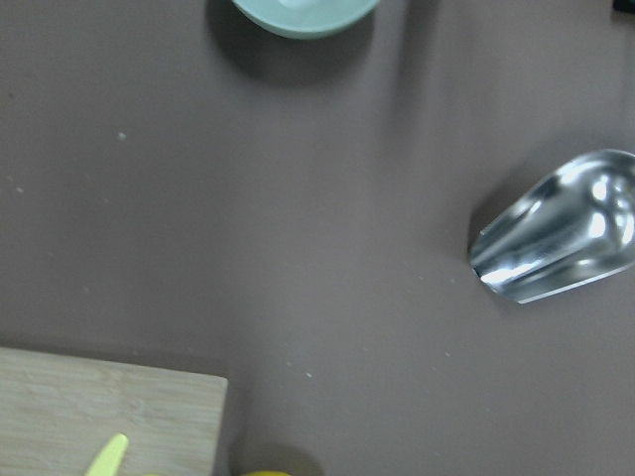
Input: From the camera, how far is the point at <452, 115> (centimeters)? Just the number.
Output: 38.4
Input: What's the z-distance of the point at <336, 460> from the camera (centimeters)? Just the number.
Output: 38.9
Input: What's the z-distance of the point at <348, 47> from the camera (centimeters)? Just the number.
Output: 37.6
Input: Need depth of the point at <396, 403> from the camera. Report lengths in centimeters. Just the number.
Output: 39.1
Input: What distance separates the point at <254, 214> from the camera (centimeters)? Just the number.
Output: 37.6
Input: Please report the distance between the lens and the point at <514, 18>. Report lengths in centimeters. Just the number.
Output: 38.5
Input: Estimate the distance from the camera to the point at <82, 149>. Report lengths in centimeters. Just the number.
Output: 36.4
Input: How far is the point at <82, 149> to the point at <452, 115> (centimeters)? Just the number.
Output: 30.2
